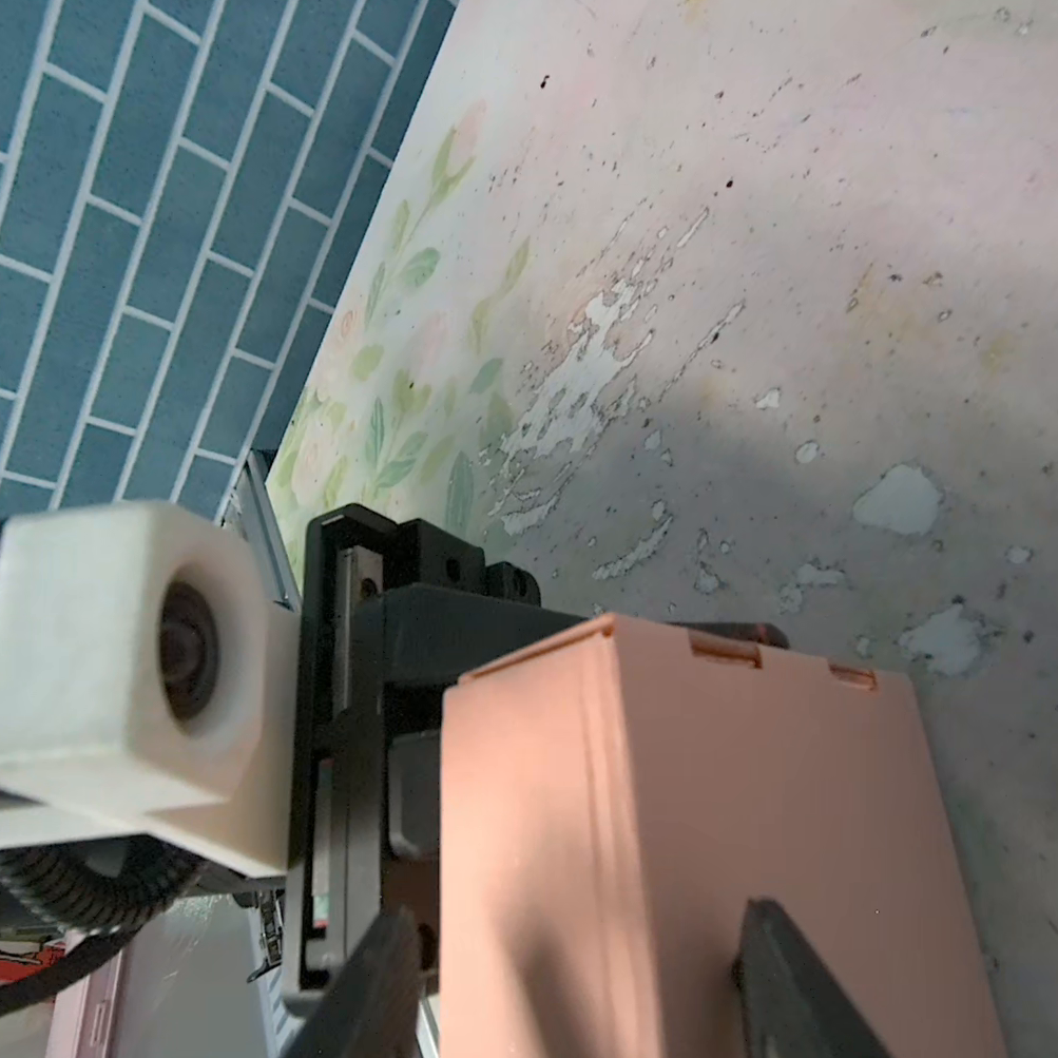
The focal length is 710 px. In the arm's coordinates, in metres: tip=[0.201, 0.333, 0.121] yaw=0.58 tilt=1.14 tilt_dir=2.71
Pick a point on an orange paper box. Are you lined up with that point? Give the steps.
Orange paper box: at (687, 855)
Spot straight below the gripper: (596, 938)
Offset right in the image ≈ 0.010 m
Offset up in the image ≈ 0.009 m
Image right, in the arm's axes = (cos(yaw), sin(yaw)) = (cos(0.58), sin(0.58)) = (0.836, 0.548)
Image up, in the arm's axes = (-sin(yaw), cos(yaw)) = (-0.548, 0.836)
Move = offset right * image right + offset up * image up = 0.010 * (0.836, 0.548) + 0.009 * (-0.548, 0.836) = (0.003, 0.013) m
New position = tip + move = (0.201, 0.333) + (0.003, 0.013) = (0.204, 0.346) m
Length of the move = sqrt(0.003^2 + 0.013^2) = 0.013 m
Lined up (within 0.02 m)? 0.013 < 0.02, so yes
